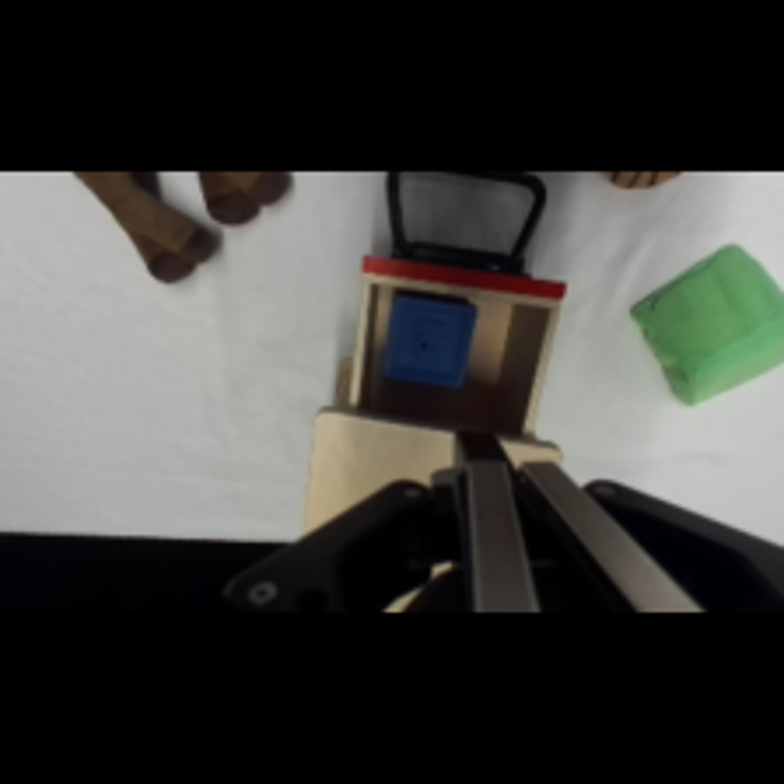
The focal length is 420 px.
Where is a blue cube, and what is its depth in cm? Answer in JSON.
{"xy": [428, 341], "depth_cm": 28.4}
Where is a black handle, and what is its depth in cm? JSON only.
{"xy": [414, 250], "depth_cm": 27.7}
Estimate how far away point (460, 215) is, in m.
0.308
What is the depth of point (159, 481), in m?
0.412
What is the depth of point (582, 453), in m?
0.381
